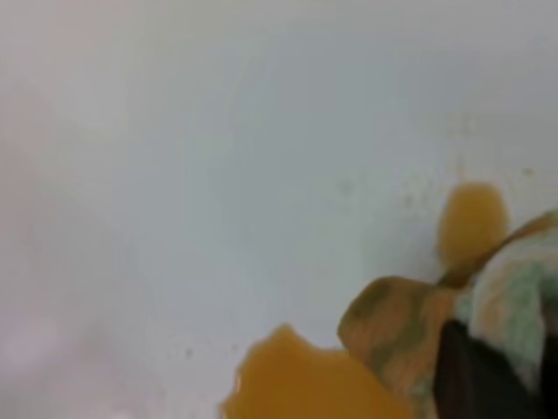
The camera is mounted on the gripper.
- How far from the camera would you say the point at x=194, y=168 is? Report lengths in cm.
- 21.1 cm
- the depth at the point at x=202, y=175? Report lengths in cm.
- 21.0 cm
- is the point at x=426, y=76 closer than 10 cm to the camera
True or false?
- false
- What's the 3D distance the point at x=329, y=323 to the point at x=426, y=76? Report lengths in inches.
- 3.7 in
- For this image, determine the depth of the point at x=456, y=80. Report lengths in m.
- 0.184 m
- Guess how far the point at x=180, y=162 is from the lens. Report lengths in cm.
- 21.4 cm
